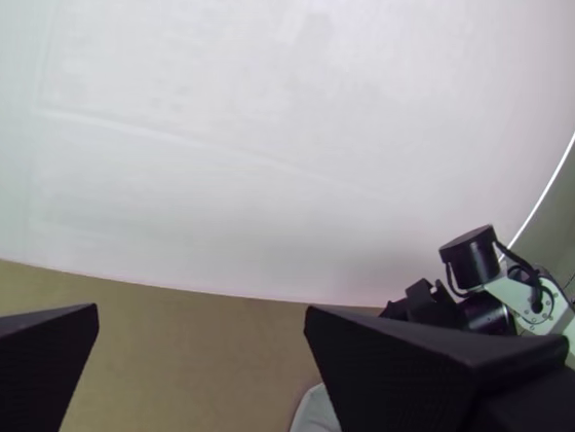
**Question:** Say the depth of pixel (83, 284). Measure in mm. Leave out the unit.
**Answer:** 437

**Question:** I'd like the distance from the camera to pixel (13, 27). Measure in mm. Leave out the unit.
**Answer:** 254

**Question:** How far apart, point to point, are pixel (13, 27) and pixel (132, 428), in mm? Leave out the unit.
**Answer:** 468

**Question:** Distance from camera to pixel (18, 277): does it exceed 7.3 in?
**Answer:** yes

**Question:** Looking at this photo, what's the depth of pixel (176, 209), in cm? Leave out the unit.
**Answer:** 47.1

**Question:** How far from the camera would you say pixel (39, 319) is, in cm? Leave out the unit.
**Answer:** 6.2

